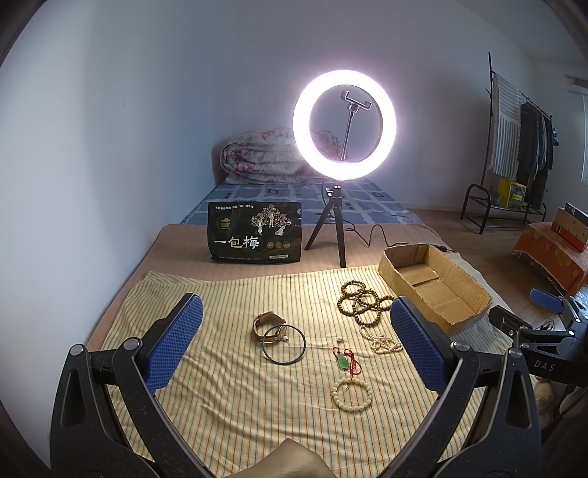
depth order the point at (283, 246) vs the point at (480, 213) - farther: The point at (480, 213).
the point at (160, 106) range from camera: 566 millimetres.
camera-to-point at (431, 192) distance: 1909 millimetres.
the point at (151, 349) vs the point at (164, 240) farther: The point at (164, 240).
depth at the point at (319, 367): 307 millimetres.
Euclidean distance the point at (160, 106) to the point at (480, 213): 2829 millimetres.
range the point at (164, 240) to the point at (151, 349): 666 millimetres.
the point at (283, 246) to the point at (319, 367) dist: 312 millimetres.
